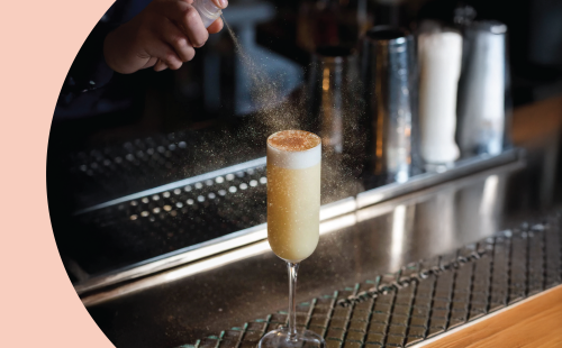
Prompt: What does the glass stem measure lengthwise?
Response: 84 mm

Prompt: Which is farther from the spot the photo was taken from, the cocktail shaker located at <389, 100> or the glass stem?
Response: The cocktail shaker

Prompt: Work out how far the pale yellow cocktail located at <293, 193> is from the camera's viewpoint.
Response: 923 mm

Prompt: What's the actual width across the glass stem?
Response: 7 mm

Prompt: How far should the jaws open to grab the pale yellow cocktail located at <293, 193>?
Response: 53 mm

